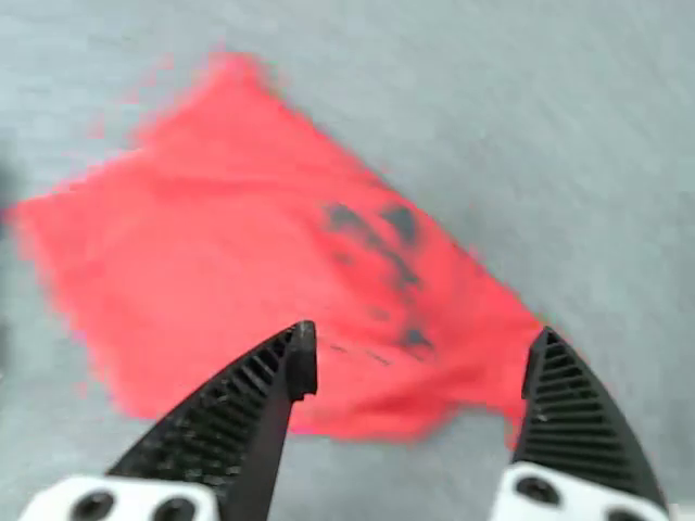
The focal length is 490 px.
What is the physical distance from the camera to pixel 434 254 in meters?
0.350

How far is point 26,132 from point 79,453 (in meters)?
0.231

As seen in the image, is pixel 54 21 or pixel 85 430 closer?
pixel 85 430

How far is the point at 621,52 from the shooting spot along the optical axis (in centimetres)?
41.0

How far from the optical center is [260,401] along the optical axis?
0.101m

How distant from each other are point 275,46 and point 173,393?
27.1 cm

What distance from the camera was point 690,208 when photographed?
37.9cm

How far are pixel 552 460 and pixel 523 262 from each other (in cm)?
29.9

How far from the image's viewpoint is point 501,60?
1.306 feet

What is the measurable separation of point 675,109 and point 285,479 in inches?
16.23

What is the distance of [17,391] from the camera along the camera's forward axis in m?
0.325

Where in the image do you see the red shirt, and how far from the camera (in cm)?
[240,250], 34.3 cm

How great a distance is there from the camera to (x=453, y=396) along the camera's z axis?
33.1cm

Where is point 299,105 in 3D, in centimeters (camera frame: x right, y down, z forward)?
(-2.7, -11.5, 38.1)

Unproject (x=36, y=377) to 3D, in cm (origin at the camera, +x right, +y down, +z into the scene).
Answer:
(-19.7, 8.1, 32.7)

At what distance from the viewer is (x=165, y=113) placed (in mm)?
373
